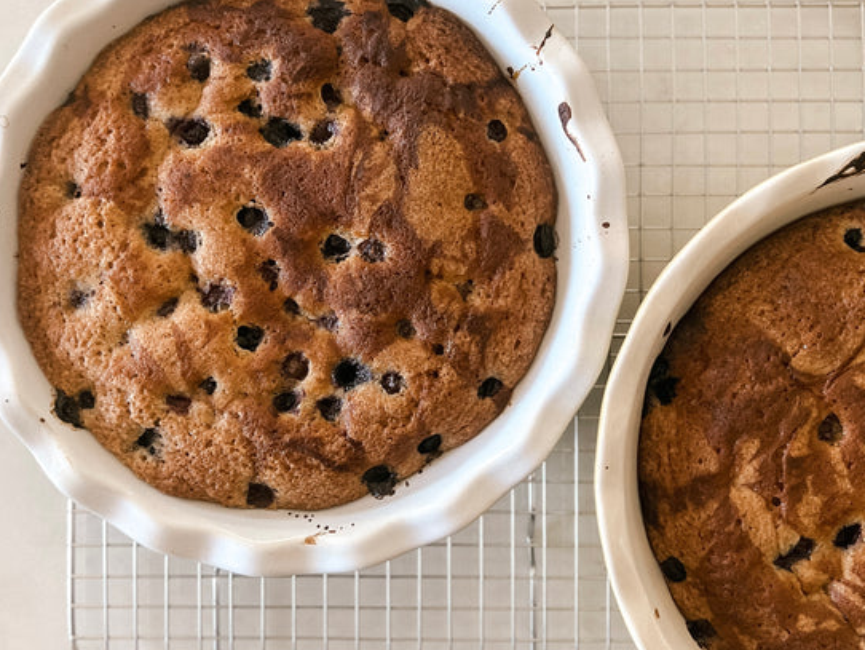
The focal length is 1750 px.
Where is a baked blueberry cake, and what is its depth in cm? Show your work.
Position in the image: (286, 243)
Endpoints: (56, 401), (511, 90)
Apparent span = √((511 − 56)² + (401 − 90)²) = 551 px
Real span ≈ 21.9 cm
Distance = focal length × real span / apparent span = 1750 × 21.9 / 551 = 69.6 cm
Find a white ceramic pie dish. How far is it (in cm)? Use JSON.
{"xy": [575, 229], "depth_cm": 70.3}
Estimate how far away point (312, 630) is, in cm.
79.0
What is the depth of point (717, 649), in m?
0.714
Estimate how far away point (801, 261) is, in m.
0.706
